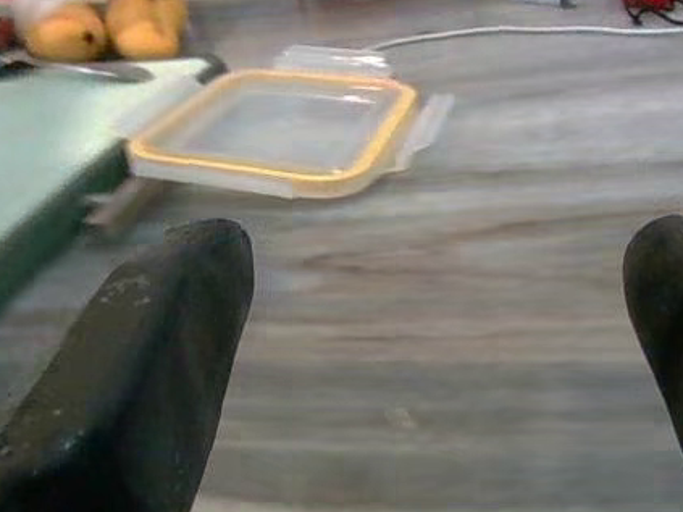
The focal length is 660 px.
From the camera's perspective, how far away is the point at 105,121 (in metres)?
0.392

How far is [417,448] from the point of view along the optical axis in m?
0.190

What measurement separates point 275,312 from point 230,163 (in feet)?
0.343

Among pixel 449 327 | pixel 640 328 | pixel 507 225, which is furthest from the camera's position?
pixel 507 225

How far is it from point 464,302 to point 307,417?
69 millimetres

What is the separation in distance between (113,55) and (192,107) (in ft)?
0.586

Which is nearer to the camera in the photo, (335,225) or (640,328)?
(640,328)

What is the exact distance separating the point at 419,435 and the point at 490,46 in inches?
12.65

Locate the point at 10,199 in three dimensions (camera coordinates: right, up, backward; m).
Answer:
(-0.160, 0.028, -0.336)

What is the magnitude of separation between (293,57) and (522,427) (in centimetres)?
32.6

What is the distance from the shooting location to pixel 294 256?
0.917ft

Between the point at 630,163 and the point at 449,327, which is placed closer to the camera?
the point at 449,327

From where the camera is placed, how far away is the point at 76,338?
0.070 meters

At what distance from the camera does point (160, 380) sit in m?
0.069

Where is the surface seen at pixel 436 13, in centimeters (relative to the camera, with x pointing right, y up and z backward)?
(7.7, 19.4, -51.4)

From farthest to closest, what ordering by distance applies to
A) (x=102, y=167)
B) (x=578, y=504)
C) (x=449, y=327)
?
(x=102, y=167), (x=449, y=327), (x=578, y=504)

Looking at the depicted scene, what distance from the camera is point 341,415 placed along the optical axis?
0.674ft

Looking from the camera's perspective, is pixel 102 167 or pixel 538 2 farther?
pixel 538 2

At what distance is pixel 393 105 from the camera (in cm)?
36.5

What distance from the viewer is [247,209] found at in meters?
0.317

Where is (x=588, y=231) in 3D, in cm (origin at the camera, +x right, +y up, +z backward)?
(9.8, 0.9, -25.4)

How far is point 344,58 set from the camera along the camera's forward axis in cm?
43.3

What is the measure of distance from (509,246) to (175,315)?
201 millimetres
